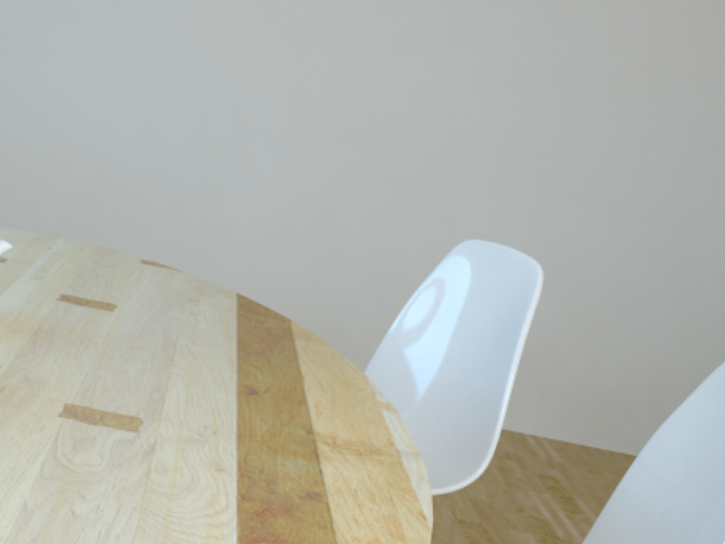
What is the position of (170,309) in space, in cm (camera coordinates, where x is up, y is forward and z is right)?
(-6, 223, -32)

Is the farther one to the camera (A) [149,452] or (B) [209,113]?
(B) [209,113]

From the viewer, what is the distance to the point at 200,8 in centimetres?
490

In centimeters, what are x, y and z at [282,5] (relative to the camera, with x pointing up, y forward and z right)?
(97, 492, -29)

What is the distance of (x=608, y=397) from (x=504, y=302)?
2.71 meters

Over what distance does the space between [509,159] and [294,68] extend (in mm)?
857

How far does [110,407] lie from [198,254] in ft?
11.4

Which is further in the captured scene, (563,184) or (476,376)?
(563,184)

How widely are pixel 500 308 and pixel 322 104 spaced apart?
2459 mm

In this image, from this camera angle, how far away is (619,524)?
2016 mm

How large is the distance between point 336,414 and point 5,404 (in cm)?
47

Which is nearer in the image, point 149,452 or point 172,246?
point 149,452

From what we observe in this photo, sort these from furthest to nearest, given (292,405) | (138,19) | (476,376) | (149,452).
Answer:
(138,19) → (476,376) → (292,405) → (149,452)

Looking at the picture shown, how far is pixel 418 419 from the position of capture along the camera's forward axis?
8.93 feet

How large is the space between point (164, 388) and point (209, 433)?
0.58 ft

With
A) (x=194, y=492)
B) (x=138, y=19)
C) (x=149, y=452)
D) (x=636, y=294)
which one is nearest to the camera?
(x=194, y=492)

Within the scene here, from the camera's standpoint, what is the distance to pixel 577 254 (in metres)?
5.16

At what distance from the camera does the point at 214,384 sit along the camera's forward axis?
5.89 feet

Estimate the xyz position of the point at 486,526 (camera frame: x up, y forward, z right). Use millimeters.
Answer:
(-723, 3971, 347)

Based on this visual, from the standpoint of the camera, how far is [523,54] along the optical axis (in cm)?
503

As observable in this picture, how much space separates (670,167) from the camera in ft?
16.9

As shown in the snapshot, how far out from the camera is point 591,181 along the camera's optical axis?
5125 mm

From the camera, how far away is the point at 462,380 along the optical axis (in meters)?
2.67
